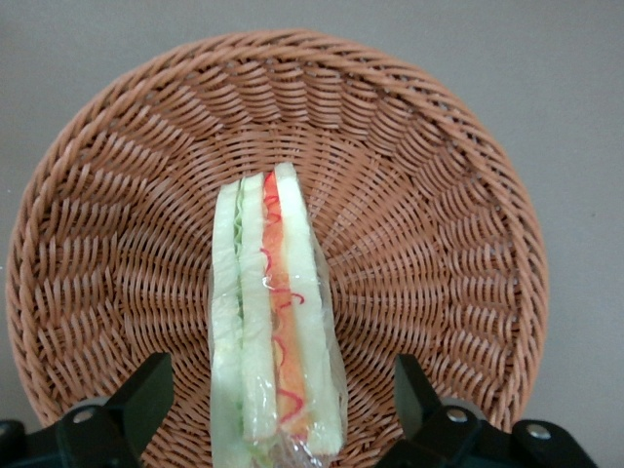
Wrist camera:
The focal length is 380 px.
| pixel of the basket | (439, 225) |
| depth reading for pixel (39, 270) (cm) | 21.0 |
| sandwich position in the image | (275, 322) |
